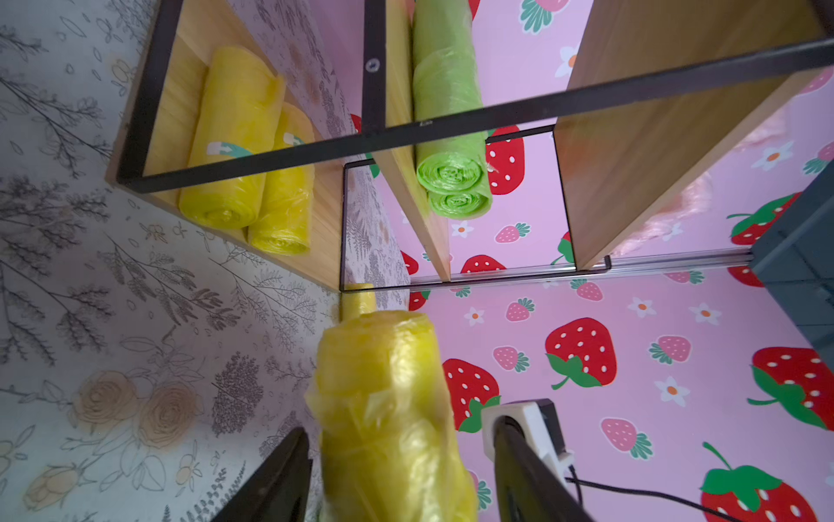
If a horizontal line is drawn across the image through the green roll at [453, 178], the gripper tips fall below it.
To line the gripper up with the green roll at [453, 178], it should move 3.3cm to the right and 4.9cm up.
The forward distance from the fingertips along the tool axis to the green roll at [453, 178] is 15.1cm.
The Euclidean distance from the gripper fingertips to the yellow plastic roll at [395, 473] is 1.3cm.
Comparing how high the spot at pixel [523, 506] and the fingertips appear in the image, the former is lower.
